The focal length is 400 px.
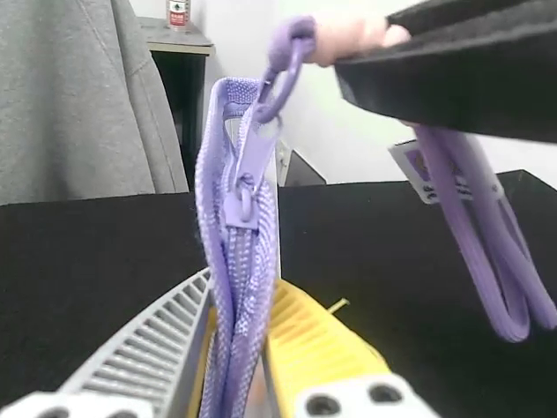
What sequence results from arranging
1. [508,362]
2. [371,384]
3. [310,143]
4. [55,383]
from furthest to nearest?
[310,143] > [508,362] > [55,383] > [371,384]

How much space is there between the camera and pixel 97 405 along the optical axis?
6.9 centimetres

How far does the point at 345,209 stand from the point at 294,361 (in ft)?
1.410

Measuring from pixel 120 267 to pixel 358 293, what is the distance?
22.3cm

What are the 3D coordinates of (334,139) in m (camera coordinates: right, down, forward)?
(0.194, -0.240, 1.390)

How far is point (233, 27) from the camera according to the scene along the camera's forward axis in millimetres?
1565

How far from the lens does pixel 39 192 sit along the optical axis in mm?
478

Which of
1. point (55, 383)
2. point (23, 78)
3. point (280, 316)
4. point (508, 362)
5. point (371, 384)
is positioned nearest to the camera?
point (371, 384)

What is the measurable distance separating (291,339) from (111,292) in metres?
0.286

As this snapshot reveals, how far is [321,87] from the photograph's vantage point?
142.7cm

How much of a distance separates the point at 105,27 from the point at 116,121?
3.94 inches

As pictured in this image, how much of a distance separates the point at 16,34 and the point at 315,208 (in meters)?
0.374

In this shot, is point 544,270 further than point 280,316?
Yes

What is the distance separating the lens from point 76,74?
433mm

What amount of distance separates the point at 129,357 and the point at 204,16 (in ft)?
5.847

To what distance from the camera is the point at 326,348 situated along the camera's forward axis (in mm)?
93

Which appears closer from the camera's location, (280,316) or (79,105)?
(280,316)

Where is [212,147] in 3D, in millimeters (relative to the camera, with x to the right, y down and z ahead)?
(-20, -18, 120)

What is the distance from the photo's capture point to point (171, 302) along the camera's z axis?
4.20 inches

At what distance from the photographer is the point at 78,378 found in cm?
7.9

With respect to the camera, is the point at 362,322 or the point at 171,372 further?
the point at 362,322

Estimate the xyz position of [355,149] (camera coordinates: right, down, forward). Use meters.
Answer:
(0.246, -0.190, 1.281)

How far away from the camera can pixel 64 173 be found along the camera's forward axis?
0.481 m
